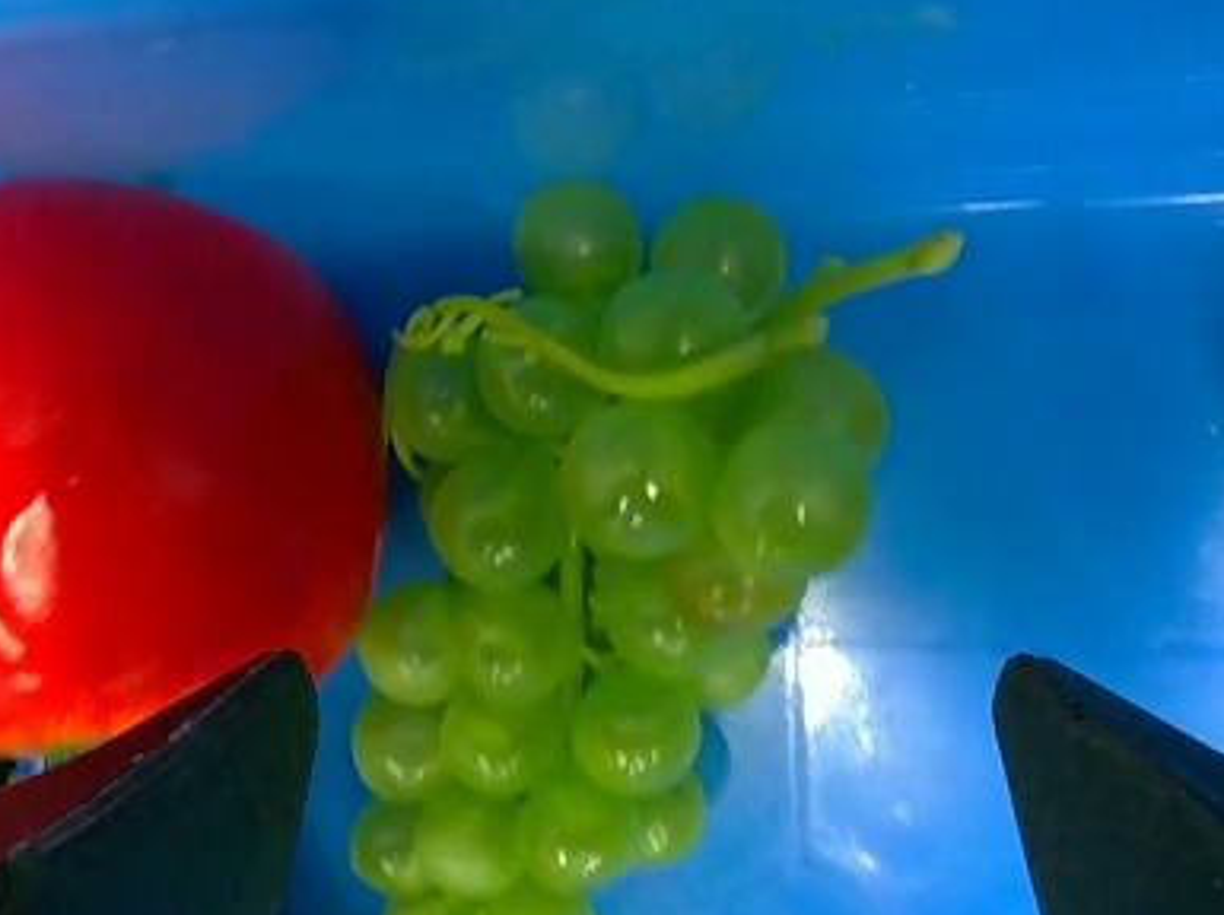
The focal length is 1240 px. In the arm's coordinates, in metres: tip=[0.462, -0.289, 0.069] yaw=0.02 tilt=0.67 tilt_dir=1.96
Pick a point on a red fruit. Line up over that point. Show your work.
Red fruit: at (58, 462)
Going straight down, the gripper lands at: (698, 653)
Error right in the image ≈ -0.068 m
Error up in the image ≈ 0.027 m
Image right, in the arm's axes = (cos(yaw), sin(yaw)) = (cos(0.02), sin(0.02)) = (1.000, 0.020)
Image up, in the arm's axes = (-sin(yaw), cos(yaw)) = (-0.020, 1.000)
Move = error right × image right + error up × image up = -0.068 × (1.000, 0.020) + 0.027 × (-0.020, 1.000) = (-0.069, 0.026) m
New position = tip + move = (0.462, -0.289) + (-0.069, 0.026) = (0.393, -0.263) m
Distance to move = √((-0.069)² + 0.026²) = 0.074 m
Already lined up (within 0.02 m)? 0.074 ≥ 0.02, so no
